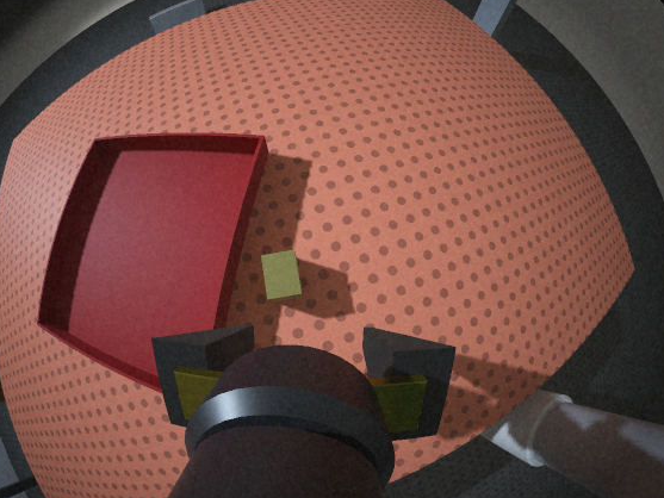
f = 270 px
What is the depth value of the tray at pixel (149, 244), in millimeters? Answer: 222 mm
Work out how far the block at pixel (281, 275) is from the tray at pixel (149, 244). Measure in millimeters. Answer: 147 mm
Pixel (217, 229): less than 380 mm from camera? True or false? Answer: True
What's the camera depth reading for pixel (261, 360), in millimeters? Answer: 67 mm
